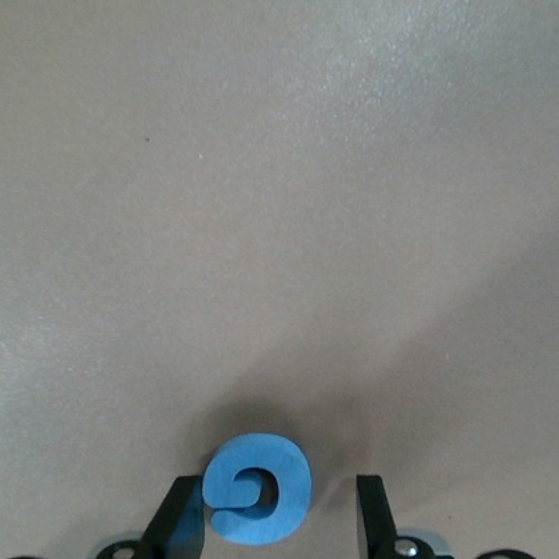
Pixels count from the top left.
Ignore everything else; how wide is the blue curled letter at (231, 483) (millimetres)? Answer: 31 mm
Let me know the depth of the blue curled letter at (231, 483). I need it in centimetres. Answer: 15.5 cm
